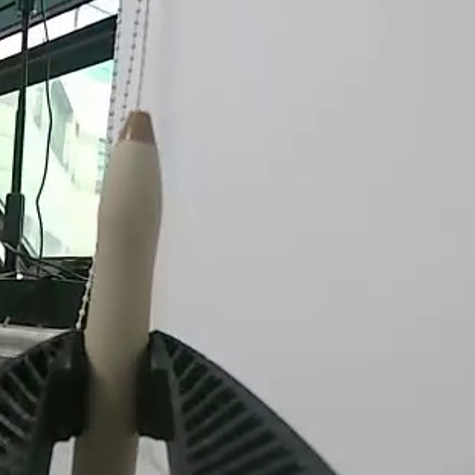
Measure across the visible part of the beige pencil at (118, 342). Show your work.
Physical span ≈ 1.1 cm
Edges: (86, 339), (146, 345)
Apparent span = √((146 - 86)² + (345 - 339)²) = 60 px
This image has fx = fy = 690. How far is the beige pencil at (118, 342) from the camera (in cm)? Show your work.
Depth = focal length × physical span / apparent span = 690 × 1.1 / 60 = 12.7 cm
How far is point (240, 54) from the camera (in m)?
0.58
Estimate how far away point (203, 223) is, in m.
0.57
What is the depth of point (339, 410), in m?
0.46
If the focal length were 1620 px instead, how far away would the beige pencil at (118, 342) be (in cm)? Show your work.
Depth = focal length × physical span / apparent span = 1620 × 1.1 / 60 = 29.7 cm
